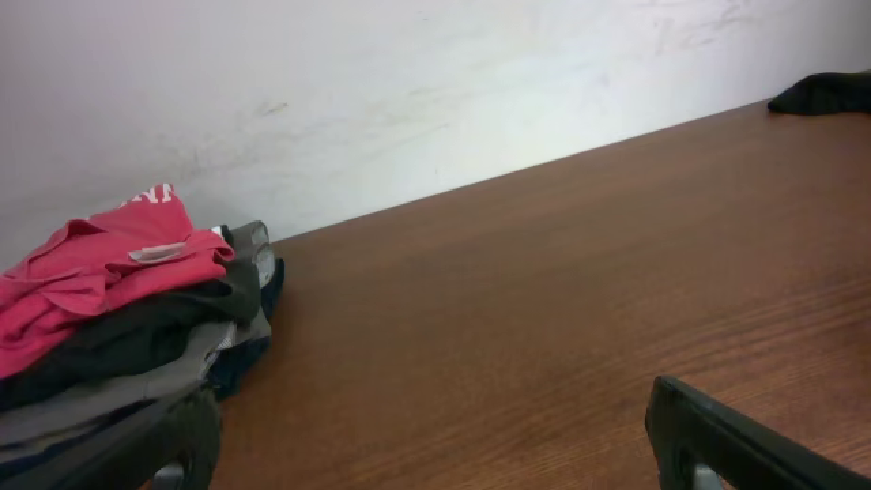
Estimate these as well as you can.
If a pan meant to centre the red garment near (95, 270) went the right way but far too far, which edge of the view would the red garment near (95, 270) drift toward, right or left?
right

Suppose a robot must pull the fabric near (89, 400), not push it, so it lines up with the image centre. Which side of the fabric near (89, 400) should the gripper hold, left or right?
right

